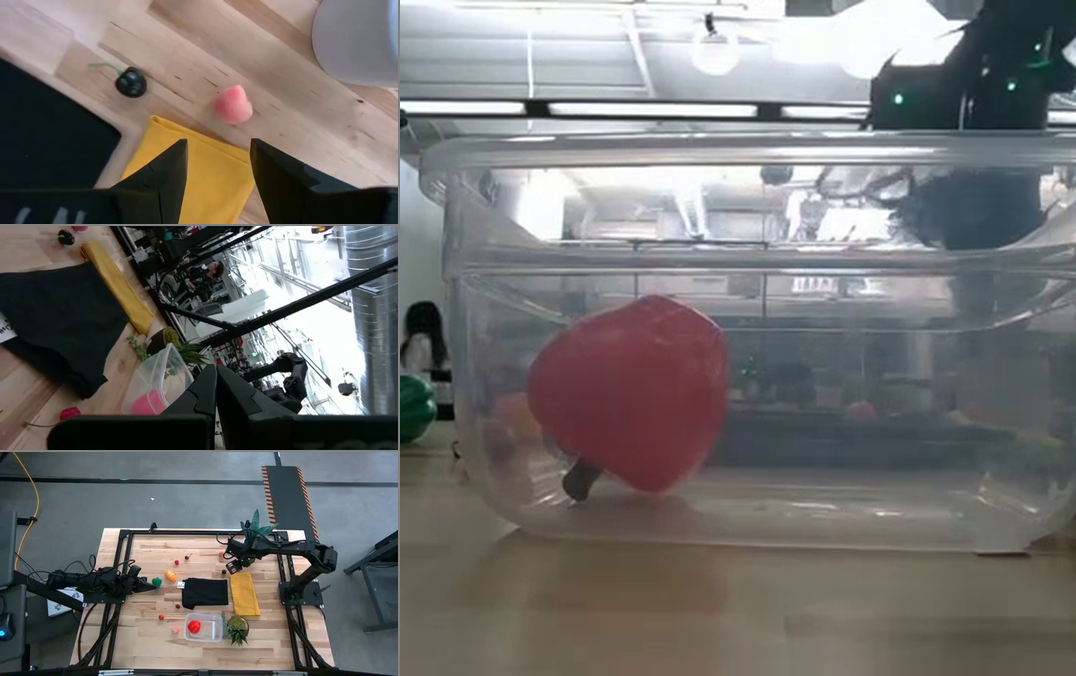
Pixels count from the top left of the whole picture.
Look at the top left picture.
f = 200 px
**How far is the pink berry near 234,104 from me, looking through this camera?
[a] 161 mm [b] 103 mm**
[a] 161 mm

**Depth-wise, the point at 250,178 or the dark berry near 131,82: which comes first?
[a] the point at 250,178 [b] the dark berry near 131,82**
[b] the dark berry near 131,82

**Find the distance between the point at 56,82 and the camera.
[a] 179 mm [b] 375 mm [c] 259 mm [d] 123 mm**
[a] 179 mm

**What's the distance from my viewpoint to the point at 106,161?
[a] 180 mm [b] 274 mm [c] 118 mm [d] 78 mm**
[a] 180 mm

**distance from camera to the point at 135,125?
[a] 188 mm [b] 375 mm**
[a] 188 mm

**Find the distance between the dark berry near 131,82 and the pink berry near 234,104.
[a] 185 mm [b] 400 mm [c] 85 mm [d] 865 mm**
[c] 85 mm

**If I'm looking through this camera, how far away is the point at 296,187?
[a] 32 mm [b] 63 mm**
[b] 63 mm

